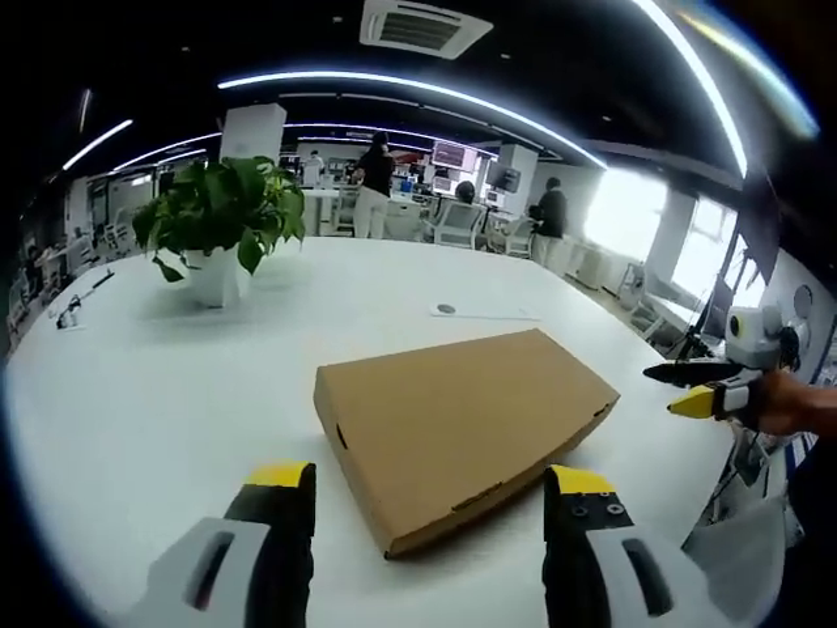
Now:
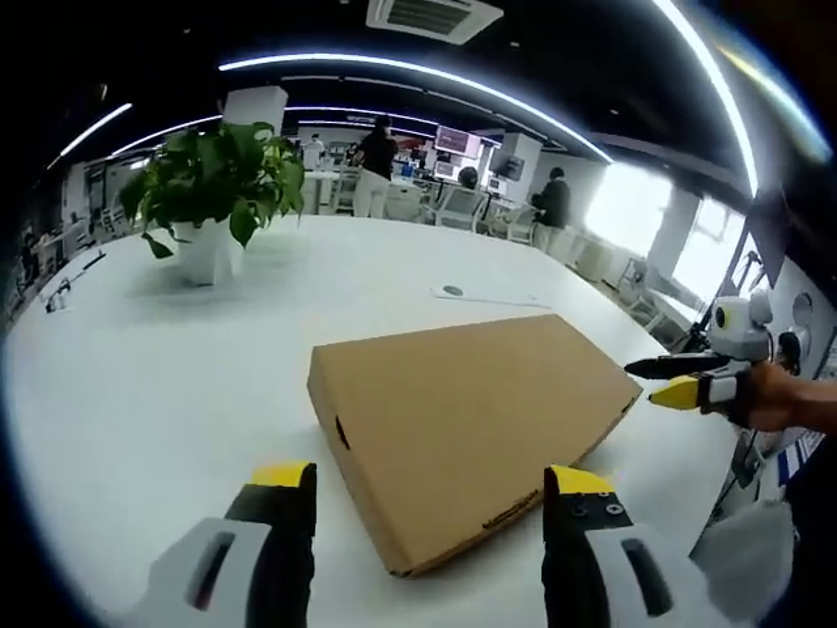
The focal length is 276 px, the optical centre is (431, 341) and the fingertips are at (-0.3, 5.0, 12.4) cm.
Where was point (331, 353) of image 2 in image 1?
[335, 373]
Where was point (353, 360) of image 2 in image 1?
[356, 378]
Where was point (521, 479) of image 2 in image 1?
[497, 470]
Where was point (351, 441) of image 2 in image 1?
[349, 443]
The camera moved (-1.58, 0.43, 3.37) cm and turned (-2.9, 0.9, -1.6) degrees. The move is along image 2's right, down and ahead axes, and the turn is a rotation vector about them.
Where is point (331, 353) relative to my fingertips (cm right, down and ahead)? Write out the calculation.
In image 1: (335, 373)
Lens distortion: small
Without the rotation = (335, 373) rotated by (2.9, -0.9, 1.6) degrees = (330, 356)
Shift in y = 356 − 353 = 3 px, too small to triangulate
Estimated depth ≈ 18.7 cm
Right of the camera ≈ -7.1 cm
Down from the camera ≈ 0.9 cm
From the fingertips = (right, down, depth) − fingertips = (-7.1, 0.9, 18.7) − (-0.3, 5.0, 12.4) = (-6.8, -4.1, 6.3) cm
Between the fingers? no
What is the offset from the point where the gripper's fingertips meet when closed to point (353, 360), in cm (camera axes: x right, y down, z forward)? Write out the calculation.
In image 1: (356, 378)
Lens distortion: small
Without the rotation = (356, 378) rotated by (2.9, -0.9, 1.6) degrees = (351, 362)
Shift in x = 351 − 353 = -2 px, too small to triangulate
Estimated depth ≈ 18.7 cm
Right of the camera ≈ -5.4 cm
Down from the camera ≈ 1.4 cm
From the fingertips = (right, down, depth) − fingertips = (-5.4, 1.4, 18.7) − (-0.3, 5.0, 12.4) = (-5.1, -3.6, 6.3) cm
Between the fingers? no
